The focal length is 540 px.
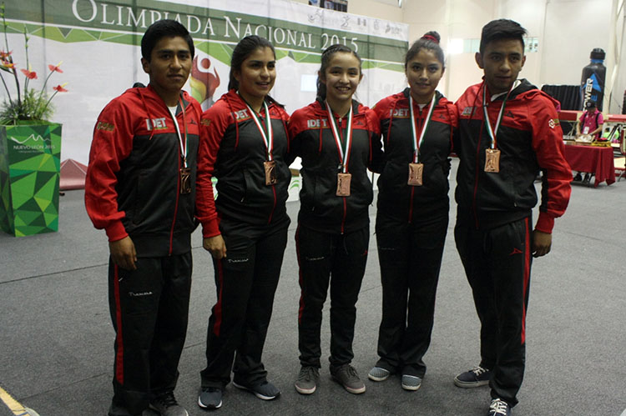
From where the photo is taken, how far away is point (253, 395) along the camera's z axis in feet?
7.37

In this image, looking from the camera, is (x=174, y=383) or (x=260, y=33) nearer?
(x=174, y=383)

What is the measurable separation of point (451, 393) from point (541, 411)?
0.36 metres

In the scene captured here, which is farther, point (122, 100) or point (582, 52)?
point (582, 52)

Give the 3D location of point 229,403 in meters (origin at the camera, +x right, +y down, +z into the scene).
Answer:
(-0.34, 0.79, 2.18)

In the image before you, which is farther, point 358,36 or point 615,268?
point 358,36

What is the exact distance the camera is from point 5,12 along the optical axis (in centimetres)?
605

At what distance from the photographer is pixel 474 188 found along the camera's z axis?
210cm

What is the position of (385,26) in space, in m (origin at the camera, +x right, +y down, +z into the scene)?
(1.37, -3.45, 10.25)

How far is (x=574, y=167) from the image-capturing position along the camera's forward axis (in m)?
8.68

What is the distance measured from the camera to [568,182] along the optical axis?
2.02 meters

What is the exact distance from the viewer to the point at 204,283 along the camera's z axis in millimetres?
3635

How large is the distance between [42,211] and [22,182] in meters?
0.31

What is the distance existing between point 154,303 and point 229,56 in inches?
265

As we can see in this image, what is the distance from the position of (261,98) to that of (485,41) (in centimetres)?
89

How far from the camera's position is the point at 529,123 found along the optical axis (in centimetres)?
199

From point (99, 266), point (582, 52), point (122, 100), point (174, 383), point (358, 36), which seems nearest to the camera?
point (122, 100)

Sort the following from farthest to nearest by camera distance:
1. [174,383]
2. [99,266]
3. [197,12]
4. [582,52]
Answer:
1. [582,52]
2. [197,12]
3. [99,266]
4. [174,383]

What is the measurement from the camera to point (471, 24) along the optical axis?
14852mm

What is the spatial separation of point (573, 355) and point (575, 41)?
1466 cm

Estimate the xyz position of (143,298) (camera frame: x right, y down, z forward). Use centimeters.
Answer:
(-57, 30, 181)

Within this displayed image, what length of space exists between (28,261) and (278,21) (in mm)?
5879

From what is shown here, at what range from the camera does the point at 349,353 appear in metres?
2.36
